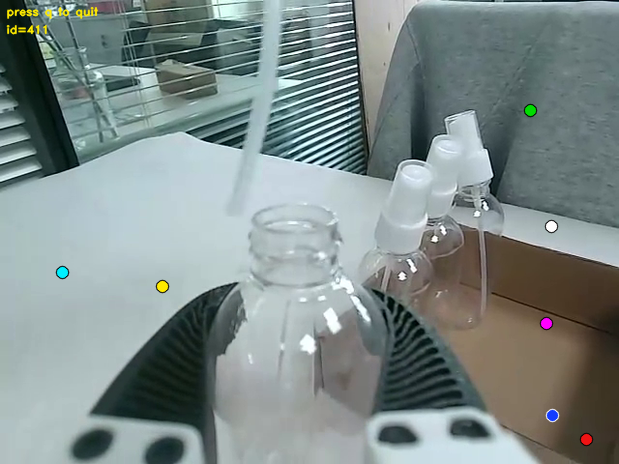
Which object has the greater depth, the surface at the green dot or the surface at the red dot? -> The surface at the green dot.
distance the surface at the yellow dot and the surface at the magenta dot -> Roughly 0.302 meters.
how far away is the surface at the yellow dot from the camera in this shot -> Roughly 0.379 meters.
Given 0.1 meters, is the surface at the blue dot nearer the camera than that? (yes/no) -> No.
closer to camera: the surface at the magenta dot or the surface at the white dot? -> The surface at the magenta dot.
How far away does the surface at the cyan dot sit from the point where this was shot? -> Roughly 0.410 meters.
